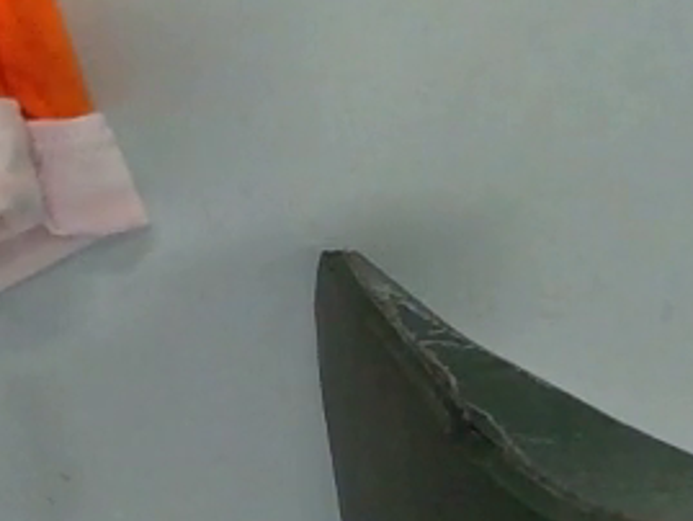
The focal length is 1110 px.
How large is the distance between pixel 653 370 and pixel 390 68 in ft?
0.15

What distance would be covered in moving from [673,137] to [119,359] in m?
0.09

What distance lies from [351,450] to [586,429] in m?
0.04

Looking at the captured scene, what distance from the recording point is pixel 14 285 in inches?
7.08

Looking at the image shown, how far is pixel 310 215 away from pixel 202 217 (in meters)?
0.02

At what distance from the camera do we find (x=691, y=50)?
121mm

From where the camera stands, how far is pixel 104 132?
0.16 m

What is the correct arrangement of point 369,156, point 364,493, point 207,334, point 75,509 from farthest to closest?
point 75,509, point 207,334, point 369,156, point 364,493

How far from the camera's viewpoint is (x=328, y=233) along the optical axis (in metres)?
0.15

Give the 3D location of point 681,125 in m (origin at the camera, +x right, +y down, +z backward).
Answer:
(0.035, -0.015, -0.125)

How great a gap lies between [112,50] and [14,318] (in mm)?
58

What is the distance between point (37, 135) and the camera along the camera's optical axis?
0.523 ft

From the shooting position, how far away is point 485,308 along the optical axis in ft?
0.48

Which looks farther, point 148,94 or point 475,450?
point 148,94

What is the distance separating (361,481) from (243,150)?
4.9 centimetres

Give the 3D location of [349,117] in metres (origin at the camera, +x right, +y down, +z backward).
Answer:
(0.000, -0.018, -0.142)

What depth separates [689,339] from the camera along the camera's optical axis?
136 millimetres

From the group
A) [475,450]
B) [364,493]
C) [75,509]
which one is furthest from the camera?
[75,509]

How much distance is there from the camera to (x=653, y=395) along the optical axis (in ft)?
0.46

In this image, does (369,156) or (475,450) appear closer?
(475,450)

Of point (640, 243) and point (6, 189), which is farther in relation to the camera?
point (6, 189)

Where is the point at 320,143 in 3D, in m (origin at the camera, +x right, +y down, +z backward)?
(-0.004, -0.015, -0.145)

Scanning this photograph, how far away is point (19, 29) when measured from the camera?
6.03 inches
